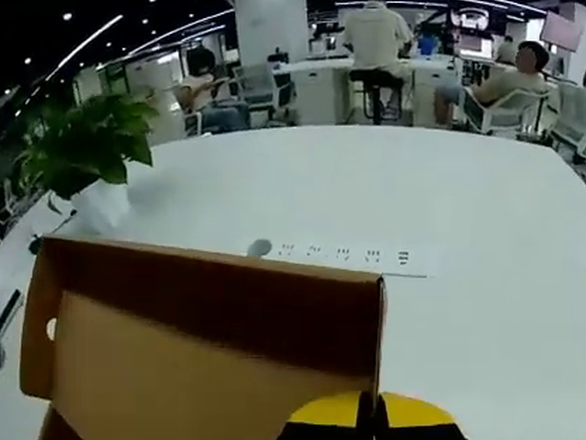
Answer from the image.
depth order the white table at (520, 284) vs the spot at pixel (403, 147) - farther ... the spot at pixel (403, 147)
nearest to cam (the spot at pixel (406, 154)|the white power strip at (337, 255)) ... the white power strip at (337, 255)
true distance the white table at (520, 284) to the white power strip at (337, 255) ... 10.2 inches
deeper object, the spot at pixel (251, 143) vs the spot at pixel (502, 120) ... the spot at pixel (502, 120)
dist the spot at pixel (406, 154) to the spot at pixel (145, 141) ... 24.2 inches
depth to the spot at pixel (424, 327) ... 11.3 inches
camera proximity the spot at pixel (145, 141) vs the spot at pixel (583, 130) ... the spot at pixel (145, 141)
the spot at pixel (251, 143) distance from the spot at pixel (502, 120) ... 77.7 inches
